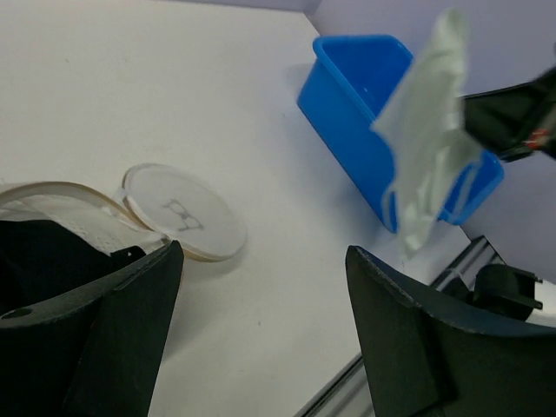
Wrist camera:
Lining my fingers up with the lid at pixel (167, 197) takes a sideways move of 0.132 m to the left.
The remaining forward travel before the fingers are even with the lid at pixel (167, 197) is 0.198 m.
